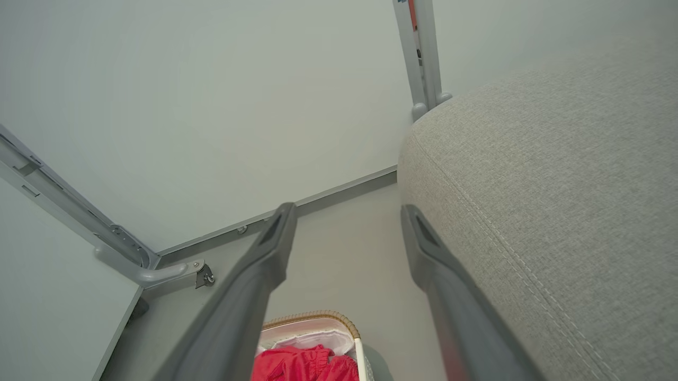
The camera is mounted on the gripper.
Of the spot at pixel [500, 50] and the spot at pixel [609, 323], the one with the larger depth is the spot at pixel [500, 50].
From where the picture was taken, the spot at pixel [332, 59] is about 583 millimeters away.
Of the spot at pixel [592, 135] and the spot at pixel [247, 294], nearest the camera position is the spot at pixel [247, 294].
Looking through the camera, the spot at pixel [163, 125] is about 623 millimeters away.
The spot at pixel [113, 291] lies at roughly 666 millimeters from the camera.
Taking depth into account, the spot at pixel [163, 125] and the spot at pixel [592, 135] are 773 millimeters apart.
